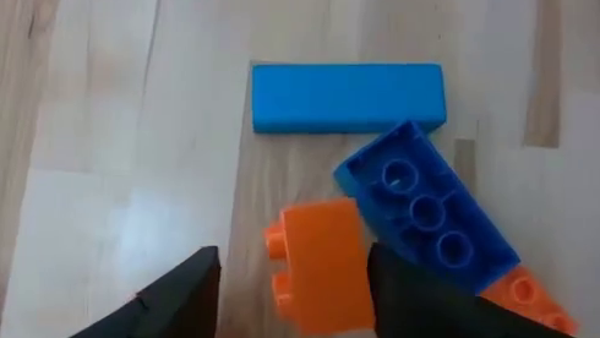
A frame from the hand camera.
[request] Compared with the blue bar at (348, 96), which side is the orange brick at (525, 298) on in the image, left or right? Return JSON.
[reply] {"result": "right"}
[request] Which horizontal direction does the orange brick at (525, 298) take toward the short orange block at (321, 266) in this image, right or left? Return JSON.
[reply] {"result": "left"}
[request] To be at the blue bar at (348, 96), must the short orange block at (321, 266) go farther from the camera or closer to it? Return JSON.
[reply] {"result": "farther"}
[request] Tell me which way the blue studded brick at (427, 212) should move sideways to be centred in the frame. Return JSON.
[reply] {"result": "left"}
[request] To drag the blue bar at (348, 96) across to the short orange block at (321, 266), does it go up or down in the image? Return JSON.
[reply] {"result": "down"}
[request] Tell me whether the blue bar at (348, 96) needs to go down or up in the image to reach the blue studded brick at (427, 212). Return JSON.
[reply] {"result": "down"}
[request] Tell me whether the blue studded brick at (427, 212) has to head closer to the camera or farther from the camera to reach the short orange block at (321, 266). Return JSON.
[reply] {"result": "closer"}
